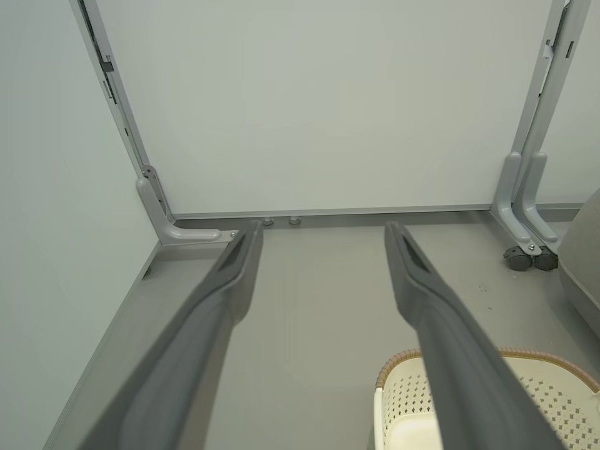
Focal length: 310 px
[request] depth from camera for the spot at 345,296
Answer in mm.
[reply] 723
[request] Would the spot at 489,140 be farther from the viewpoint than the spot at 94,167? Reply YES or NO.
[reply] YES
[request] Q: distance between the spot at 68,42 and the spot at 385,135? Answer in mm.
[reply] 663
